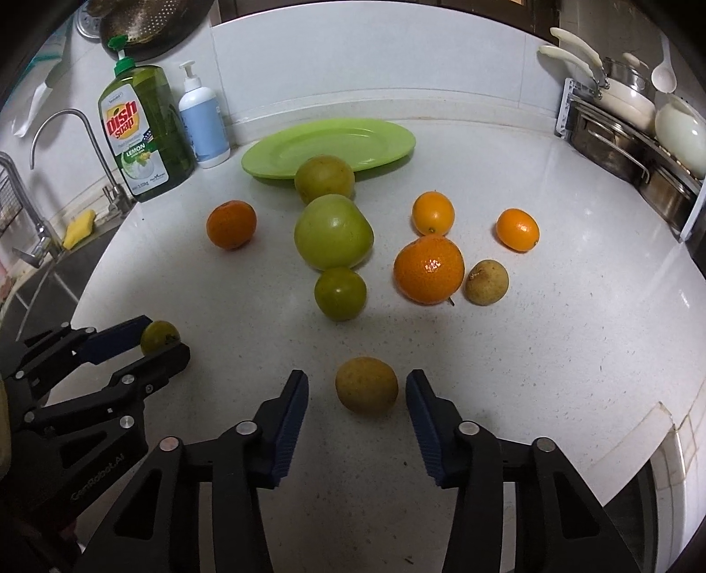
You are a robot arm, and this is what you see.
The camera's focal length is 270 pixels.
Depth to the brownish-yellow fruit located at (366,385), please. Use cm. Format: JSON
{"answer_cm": 11.0}
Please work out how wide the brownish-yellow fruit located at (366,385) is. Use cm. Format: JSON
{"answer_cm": 2.9}
